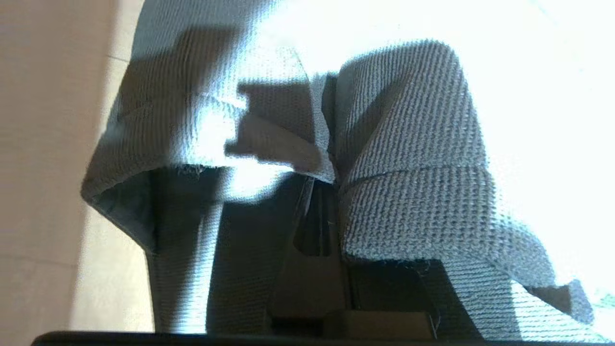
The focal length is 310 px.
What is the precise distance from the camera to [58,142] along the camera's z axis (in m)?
0.428

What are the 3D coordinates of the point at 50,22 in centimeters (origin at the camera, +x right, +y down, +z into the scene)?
(-33.5, -19.9, 40.0)

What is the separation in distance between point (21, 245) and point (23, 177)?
0.104 m

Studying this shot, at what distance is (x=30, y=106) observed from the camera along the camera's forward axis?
416mm

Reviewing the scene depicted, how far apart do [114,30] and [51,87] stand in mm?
116

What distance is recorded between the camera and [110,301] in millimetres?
479

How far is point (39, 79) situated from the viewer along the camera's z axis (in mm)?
411

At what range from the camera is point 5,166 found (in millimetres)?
426

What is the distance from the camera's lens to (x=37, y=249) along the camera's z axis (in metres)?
0.453

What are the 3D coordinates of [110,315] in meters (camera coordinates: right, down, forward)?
(-0.311, 0.218, 0.483)

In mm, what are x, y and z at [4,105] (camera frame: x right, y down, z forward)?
(-406, -95, 412)

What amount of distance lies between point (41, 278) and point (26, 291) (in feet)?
0.098

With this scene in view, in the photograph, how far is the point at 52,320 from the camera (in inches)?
18.67

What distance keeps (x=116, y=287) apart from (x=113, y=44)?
356mm

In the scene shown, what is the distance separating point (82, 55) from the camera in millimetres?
411

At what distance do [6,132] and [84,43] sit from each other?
163 mm

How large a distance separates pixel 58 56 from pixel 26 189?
0.629 ft

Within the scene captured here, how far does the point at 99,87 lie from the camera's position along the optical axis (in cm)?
42.1
